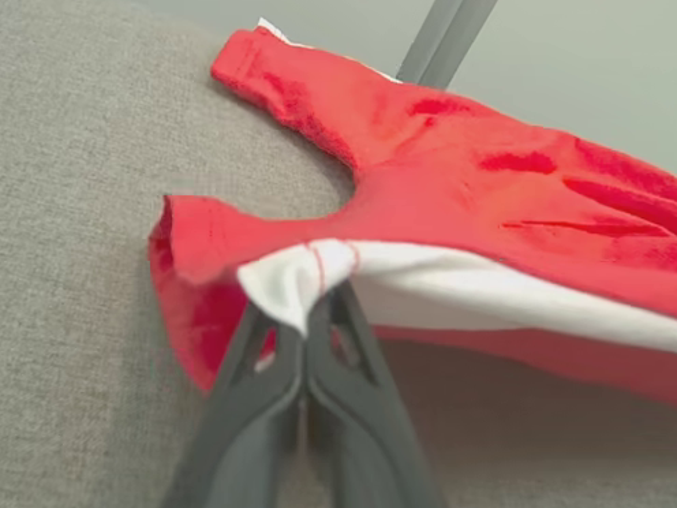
Check if point <314, 142> is closer to camera than point <53, 242>.
no
Check if point <48, 404> is closer to camera than point <131, 174>.
yes
Check if point <250, 53> is closer to camera than point <277, 179>.
no
how far away is point <128, 85> from the camera in this shot
Answer in mm.
That's 289 mm.
What's the 3D distance point <48, 404> to point <314, 142>? Answer in mm.
approx 186 mm
